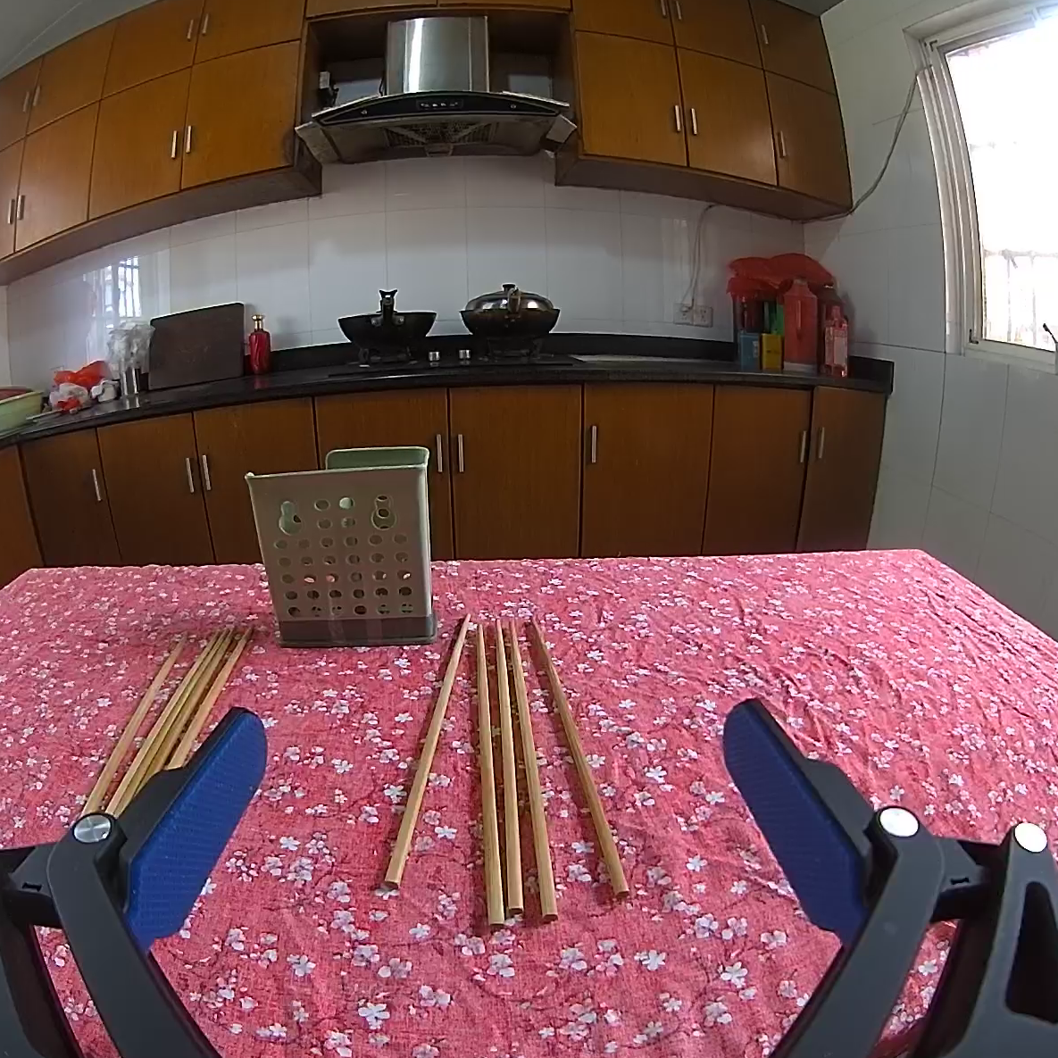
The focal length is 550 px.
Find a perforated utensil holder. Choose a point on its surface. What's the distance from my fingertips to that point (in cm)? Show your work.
Where the fingertips would meet: at (500, 703), depth ≈ 12.9 cm
Perforated utensil holder: at (345, 529), depth ≈ 38.8 cm
Forward = object depth − fingertip depth = 38.8 − 12.9 = 25.9 cm
Right of the fingertips ≈ -10.9 cm
Down from the fingertips ≈ -5.2 cm
Straight-line distance = √(forward² + right² + down²) = √(25.9² + (-10.9)² + (-5.2)²) = 28.6 cm
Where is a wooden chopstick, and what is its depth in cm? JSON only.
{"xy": [564, 710], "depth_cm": 34.1}
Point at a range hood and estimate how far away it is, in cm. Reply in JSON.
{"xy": [435, 105], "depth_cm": 124.7}
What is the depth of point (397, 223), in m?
1.767
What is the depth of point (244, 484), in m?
1.506
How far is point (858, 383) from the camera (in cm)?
154.6
